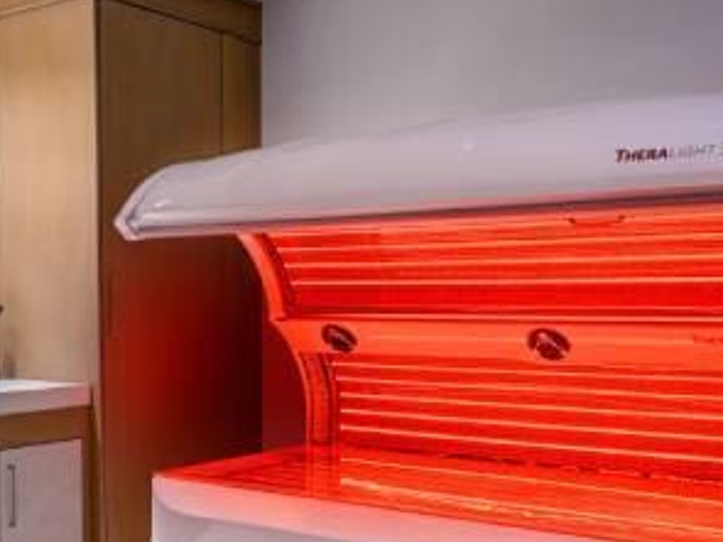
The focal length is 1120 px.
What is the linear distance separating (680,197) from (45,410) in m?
2.28

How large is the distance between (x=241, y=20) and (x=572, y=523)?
2.54m

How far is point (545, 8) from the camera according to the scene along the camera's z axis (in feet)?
12.5

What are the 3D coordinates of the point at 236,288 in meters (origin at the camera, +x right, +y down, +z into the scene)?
(-0.49, 0.07, 4.41)

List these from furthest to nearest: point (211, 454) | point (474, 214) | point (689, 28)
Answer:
point (211, 454) > point (689, 28) > point (474, 214)

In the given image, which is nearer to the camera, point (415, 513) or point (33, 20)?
point (415, 513)

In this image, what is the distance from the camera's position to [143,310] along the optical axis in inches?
157

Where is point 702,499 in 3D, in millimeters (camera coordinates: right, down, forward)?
(876, 589, 2933)

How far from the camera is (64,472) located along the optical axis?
375 cm

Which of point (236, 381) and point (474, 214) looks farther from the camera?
point (236, 381)

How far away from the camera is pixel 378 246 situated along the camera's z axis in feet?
11.0

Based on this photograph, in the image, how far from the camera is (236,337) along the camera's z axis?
439cm

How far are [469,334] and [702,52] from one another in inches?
45.1

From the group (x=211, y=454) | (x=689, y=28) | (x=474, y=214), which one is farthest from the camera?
(x=211, y=454)

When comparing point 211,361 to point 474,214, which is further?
point 211,361

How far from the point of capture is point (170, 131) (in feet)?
13.5

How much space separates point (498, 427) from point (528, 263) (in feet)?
1.94

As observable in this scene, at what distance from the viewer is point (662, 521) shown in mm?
2690

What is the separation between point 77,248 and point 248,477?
1.10 metres

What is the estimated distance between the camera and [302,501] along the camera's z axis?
2.98 meters

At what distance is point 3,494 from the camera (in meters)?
3.53

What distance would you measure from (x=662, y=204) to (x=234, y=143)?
2376mm

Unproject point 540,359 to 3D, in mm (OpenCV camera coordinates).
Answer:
(503, 251, 3204)
